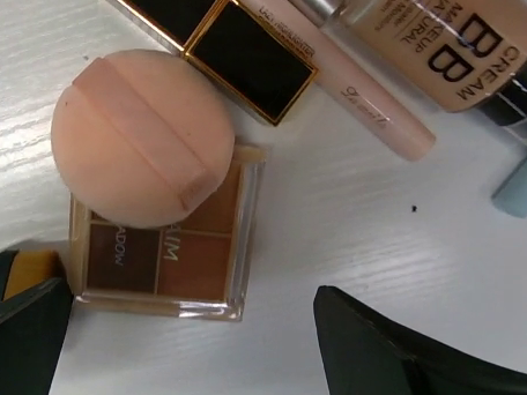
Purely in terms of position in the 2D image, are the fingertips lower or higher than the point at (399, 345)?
Higher.

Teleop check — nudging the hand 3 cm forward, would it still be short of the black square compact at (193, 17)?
Yes.

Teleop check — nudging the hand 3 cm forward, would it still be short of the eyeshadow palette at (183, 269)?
No.

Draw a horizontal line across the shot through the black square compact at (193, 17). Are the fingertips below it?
Yes.

